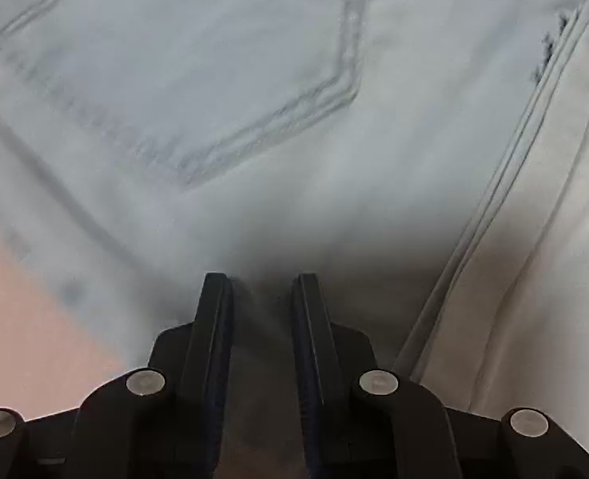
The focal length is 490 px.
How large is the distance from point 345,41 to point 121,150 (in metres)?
0.083

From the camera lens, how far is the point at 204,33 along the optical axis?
0.515 feet

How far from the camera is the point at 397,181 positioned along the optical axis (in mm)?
138

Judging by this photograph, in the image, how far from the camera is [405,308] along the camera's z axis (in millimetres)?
128

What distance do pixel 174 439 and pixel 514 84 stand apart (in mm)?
138

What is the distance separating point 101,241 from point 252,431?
74mm

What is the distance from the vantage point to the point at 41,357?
0.157 m

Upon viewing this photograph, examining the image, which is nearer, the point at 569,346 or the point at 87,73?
the point at 569,346

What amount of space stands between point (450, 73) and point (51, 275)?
144 millimetres

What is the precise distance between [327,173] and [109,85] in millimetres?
80

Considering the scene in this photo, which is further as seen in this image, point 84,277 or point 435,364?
point 84,277

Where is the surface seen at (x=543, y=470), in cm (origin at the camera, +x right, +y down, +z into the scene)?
(3.7, 3.6, 6.1)

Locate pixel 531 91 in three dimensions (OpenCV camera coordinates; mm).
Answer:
(76, -44, 139)

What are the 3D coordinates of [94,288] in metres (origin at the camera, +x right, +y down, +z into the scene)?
(-0.062, 0.017, 0.144)

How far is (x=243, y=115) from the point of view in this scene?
15.1 centimetres

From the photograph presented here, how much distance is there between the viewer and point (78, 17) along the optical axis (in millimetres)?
153

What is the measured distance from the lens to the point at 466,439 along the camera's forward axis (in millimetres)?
75

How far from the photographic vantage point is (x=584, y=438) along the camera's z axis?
106 millimetres

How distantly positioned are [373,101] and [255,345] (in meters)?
0.081

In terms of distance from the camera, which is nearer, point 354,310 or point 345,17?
point 354,310

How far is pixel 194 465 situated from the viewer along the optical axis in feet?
0.226
